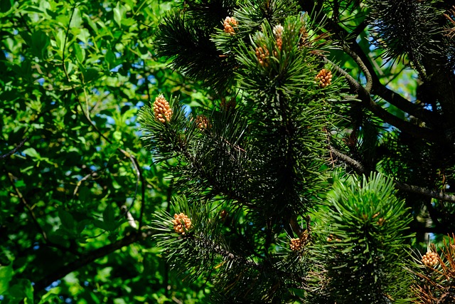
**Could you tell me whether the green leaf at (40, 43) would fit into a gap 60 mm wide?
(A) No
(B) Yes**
(B)

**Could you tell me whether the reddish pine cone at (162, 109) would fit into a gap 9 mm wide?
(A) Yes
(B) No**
(B)

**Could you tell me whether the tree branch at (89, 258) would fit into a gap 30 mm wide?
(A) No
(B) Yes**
(B)

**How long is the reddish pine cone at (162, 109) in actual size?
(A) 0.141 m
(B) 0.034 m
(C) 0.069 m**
(B)

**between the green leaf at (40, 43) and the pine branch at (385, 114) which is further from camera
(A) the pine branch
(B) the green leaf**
(B)

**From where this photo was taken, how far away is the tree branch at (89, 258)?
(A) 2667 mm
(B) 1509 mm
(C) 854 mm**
(B)

